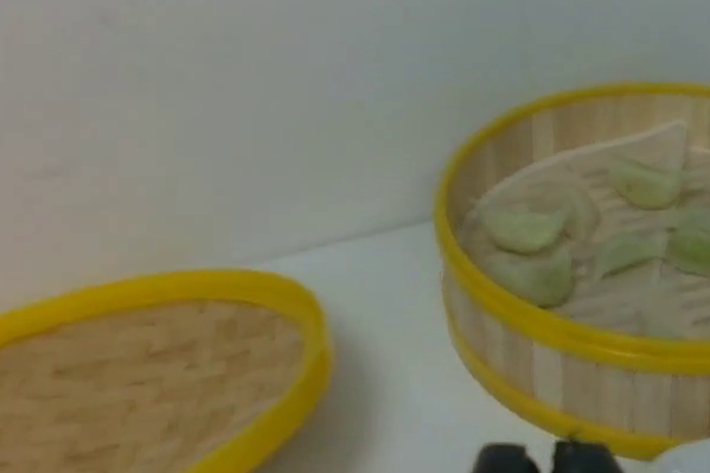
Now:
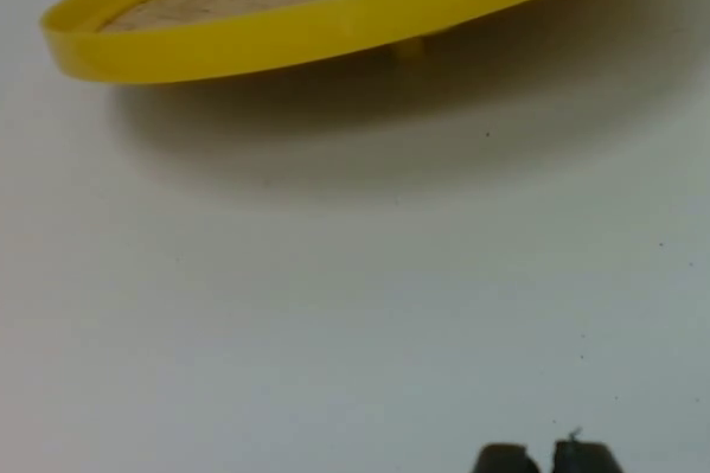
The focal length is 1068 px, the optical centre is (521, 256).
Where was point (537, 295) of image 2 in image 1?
out of view
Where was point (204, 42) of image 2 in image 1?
out of view
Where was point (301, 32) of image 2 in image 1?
out of view
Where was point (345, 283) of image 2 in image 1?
out of view
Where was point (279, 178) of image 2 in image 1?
out of view
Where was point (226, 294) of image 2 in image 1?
out of view
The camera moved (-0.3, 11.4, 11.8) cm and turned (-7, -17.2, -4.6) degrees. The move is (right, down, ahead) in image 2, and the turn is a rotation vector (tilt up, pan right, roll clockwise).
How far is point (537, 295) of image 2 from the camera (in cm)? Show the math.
In image 1: out of view, so can't triangulate
Estimated depth ~ 32.8 cm
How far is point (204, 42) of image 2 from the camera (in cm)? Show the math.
In image 1: out of view, so can't triangulate
Estimated depth ~ 31.3 cm
